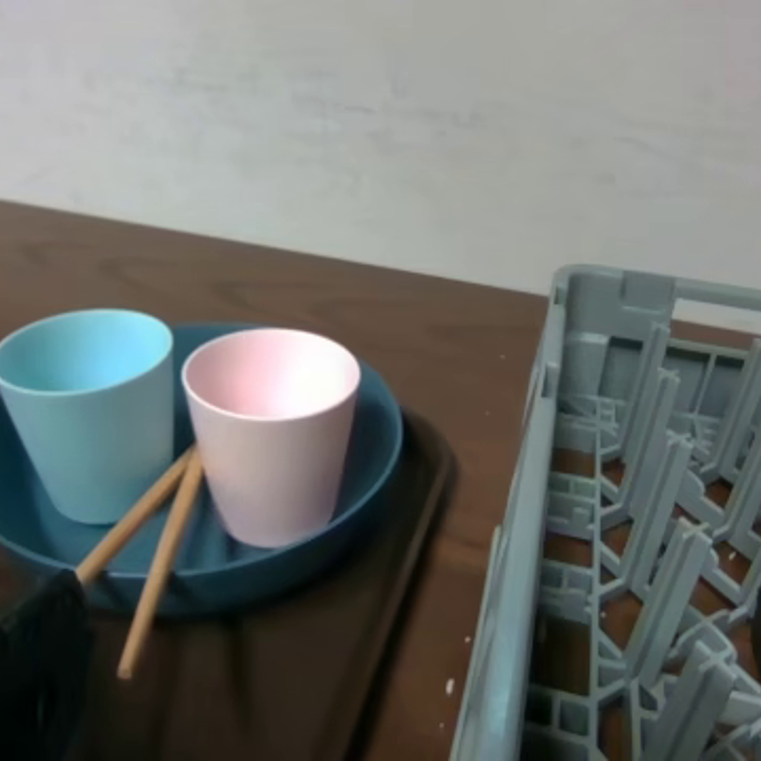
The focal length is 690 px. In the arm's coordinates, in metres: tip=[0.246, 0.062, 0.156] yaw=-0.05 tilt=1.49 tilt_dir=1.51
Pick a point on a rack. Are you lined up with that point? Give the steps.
Rack: pixel (688, 529)
Spot straight below the gripper: below the image
Error right in the image ≈ 0.094 m
Error up in the image ≈ 0.105 m
Image right, in the arm's axes = (cos(yaw), sin(yaw)) = (cos(-0.05), sin(-0.05)) = (0.999, -0.050)
Image up, in the arm's axes = (-sin(yaw), cos(yaw)) = (0.050, 0.999)
Move = error right * image right + error up * image up = 0.094 * (0.999, -0.050) + 0.105 * (0.050, 0.999) = (0.099, 0.100) m
New position = tip + move = (0.246, 0.062) + (0.099, 0.100) = (0.345, 0.162) m
Length of the move = sqrt(0.099^2 + 0.100^2) = 0.141 m
Lined up (within 0.02 m)? 0.141 >= 0.02, so no
